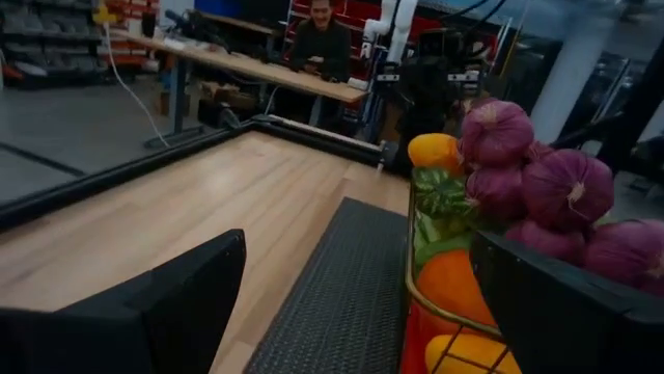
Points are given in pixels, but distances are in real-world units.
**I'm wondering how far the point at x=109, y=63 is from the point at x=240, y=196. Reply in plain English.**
Roughly 434 centimeters in a straight line.

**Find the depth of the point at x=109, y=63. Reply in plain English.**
About 378 centimeters from the camera.

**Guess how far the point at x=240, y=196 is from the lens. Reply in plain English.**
48 centimeters.

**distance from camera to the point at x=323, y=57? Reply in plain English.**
Its depth is about 267 centimeters.

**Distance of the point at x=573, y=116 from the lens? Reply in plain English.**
That's 471 centimeters.

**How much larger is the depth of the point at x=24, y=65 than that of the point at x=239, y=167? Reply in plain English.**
by 249 centimeters

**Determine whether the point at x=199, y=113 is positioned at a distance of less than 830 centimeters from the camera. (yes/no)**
yes

